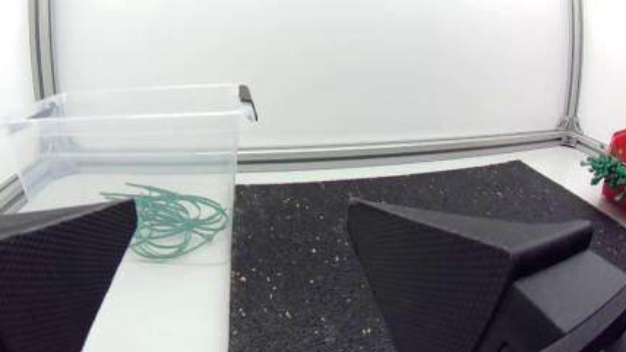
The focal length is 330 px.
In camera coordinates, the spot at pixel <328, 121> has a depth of 65 cm.
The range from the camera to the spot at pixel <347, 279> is 33 cm.
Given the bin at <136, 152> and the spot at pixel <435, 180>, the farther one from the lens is the spot at pixel <435, 180>.
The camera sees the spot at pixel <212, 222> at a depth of 33 cm.
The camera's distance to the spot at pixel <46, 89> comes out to 45 cm.
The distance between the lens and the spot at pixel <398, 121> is 68 cm.
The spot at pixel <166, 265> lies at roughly 33 cm from the camera.
